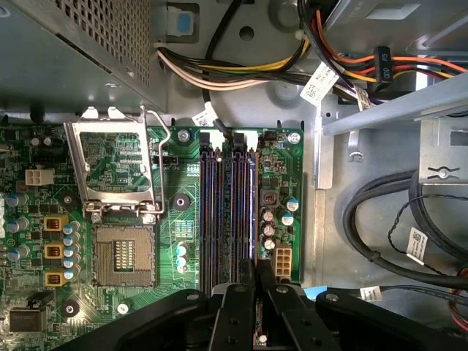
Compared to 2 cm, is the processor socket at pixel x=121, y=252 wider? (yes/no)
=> yes
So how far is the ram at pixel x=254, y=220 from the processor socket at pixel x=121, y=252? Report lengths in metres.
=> 0.092
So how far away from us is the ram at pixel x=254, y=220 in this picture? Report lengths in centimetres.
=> 18.0
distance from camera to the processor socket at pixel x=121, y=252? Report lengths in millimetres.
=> 192
